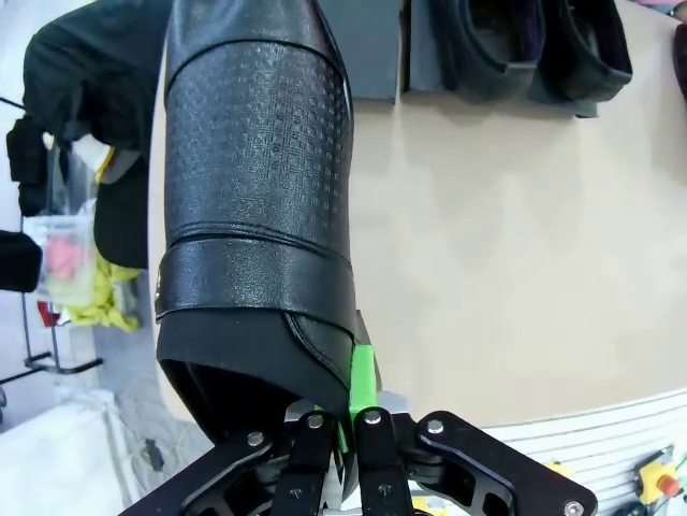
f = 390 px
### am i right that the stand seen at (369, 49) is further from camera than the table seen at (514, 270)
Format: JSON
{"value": false}

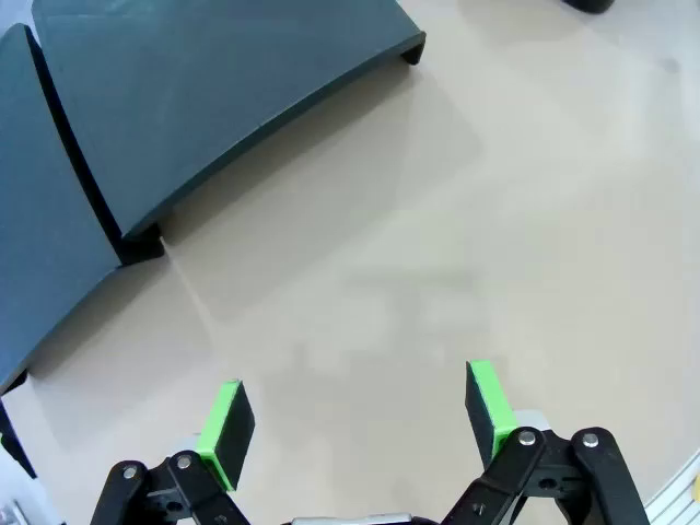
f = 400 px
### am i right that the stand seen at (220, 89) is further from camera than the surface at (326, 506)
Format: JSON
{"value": false}

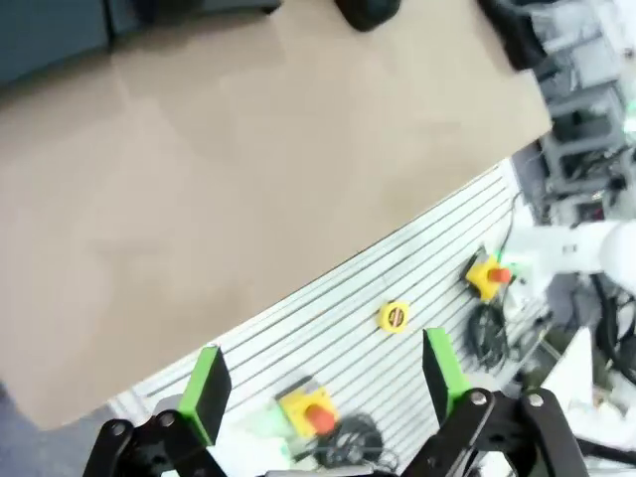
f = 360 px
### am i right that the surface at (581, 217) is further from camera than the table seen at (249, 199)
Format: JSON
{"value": true}

